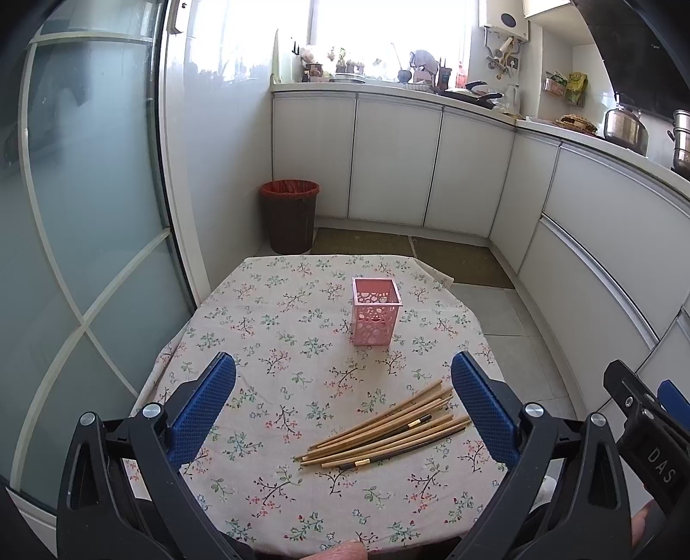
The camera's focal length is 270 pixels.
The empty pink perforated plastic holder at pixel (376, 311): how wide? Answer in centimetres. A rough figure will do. 7
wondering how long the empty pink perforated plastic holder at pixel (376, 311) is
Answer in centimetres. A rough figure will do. 12
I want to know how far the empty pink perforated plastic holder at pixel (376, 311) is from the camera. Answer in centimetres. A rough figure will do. 43
